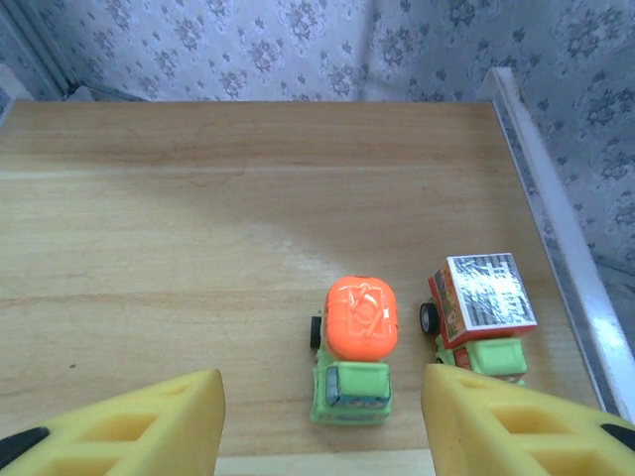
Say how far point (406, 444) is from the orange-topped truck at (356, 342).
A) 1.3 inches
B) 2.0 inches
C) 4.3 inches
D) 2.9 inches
B

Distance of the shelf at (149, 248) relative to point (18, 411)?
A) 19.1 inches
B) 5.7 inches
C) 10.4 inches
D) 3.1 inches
D

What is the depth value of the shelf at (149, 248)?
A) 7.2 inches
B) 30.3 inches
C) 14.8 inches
A

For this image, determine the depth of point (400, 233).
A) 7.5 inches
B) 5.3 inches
A

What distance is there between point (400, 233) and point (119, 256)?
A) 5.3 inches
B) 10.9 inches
A

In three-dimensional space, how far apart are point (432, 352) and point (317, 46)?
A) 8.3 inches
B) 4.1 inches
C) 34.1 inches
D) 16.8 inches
D

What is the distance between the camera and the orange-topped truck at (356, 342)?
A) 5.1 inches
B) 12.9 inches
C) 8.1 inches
A

